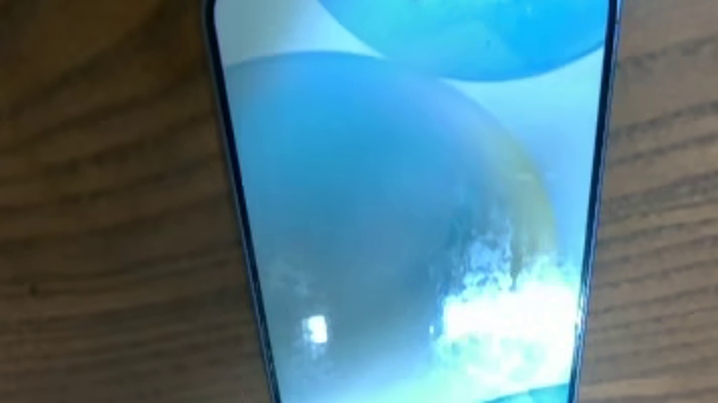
Point (487,279) vs point (604,55), which is nearer the lens?
point (604,55)
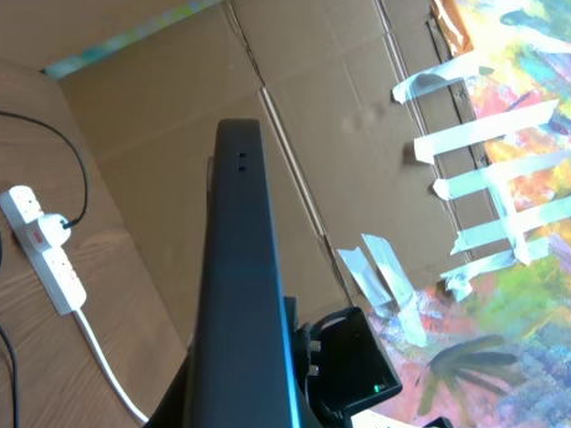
Point (10,372) vs point (173,108), which is nearer the lens?
point (10,372)
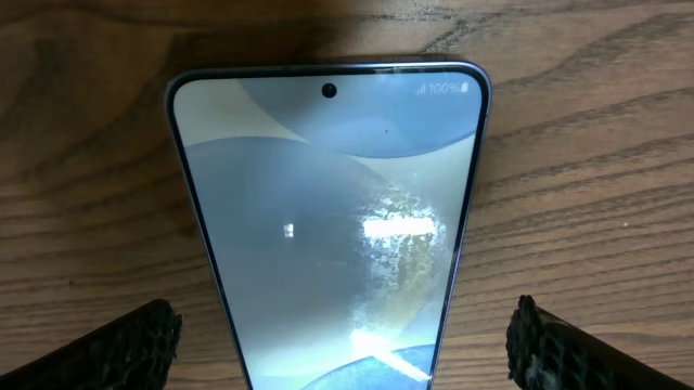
Point (271,315) vs point (200,90), which is nearer the lens?
point (200,90)
